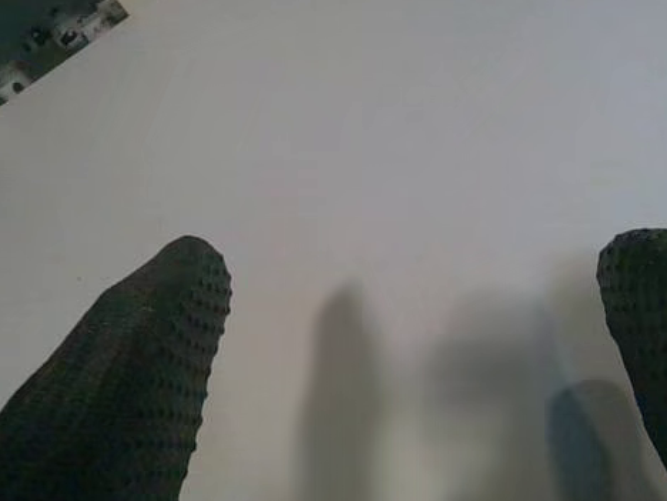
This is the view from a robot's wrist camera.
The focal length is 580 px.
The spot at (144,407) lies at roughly 7 cm from the camera.
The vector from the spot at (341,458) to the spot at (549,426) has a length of 4 cm.
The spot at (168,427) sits 8 cm from the camera.
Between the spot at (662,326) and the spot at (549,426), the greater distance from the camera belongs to the spot at (549,426).
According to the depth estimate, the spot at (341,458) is 12 cm from the camera.
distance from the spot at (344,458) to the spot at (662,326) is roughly 7 cm
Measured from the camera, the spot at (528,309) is 12 cm away.
